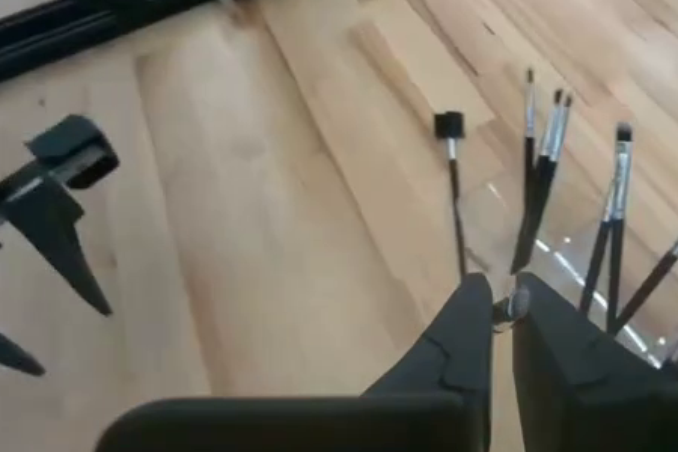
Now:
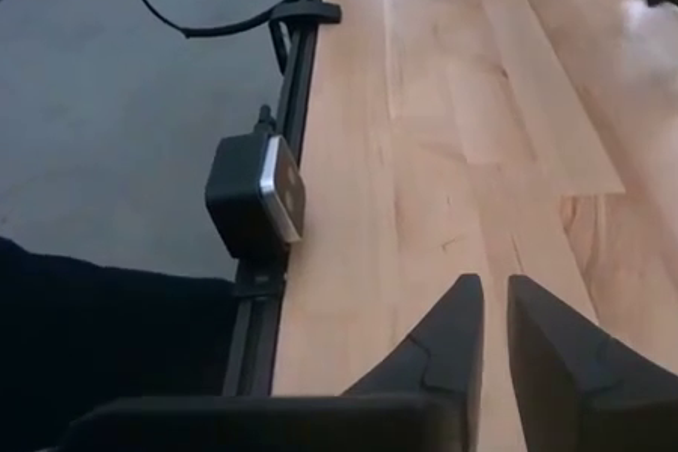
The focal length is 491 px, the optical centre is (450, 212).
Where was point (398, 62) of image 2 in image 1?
[2, 282]
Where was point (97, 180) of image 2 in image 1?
out of view
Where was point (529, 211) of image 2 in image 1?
out of view
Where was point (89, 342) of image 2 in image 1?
out of view
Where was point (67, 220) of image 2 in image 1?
out of view
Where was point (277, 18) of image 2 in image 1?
out of view
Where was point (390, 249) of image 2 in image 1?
out of view
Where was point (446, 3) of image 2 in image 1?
hidden
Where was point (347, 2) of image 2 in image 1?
out of view
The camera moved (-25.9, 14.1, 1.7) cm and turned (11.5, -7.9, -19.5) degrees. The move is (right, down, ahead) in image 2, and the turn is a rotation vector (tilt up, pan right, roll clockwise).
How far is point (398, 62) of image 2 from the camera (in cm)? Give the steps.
Match in image 1: (2, 282)
Lens distortion: small
Without the rotation = (2, 282) rotated by (-11.5, 7.9, 19.5) degrees = (92, 239)
Disparity in x = 92 − 398 = -306 px
Pixels from centre = 92 − 450 = -358 px
Depth = (focal length × move right − pixels from centre × move ahead) ÷ disparity = (491 × (-25.9) − (-358) × 1.7) ÷ (-306) = (-12716.9 − (-608.6)) ÷ (-306) = -12108.3 ÷ (-306) = 39.6 cm
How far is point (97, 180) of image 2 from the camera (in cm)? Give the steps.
Match in image 1: out of view, so can't triangulate
Depth by eye ≈ 140.0 cm
